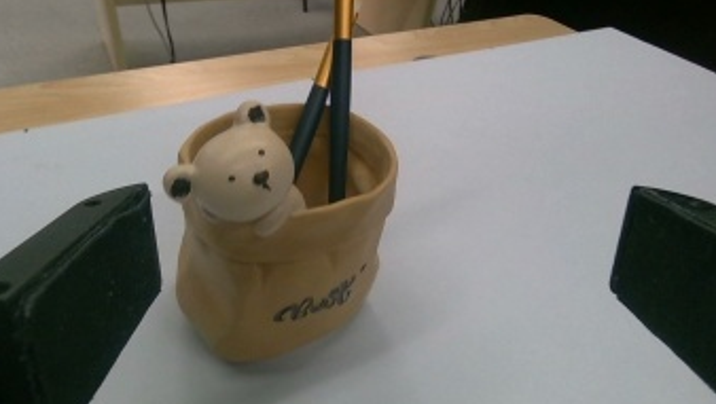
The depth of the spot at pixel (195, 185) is 11.9 centimeters.
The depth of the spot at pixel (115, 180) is 24.8 centimeters.
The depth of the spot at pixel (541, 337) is 21.1 centimeters.
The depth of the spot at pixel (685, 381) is 20.4 centimeters.
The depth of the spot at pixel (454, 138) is 32.5 centimeters.
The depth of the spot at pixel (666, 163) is 33.7 centimeters.
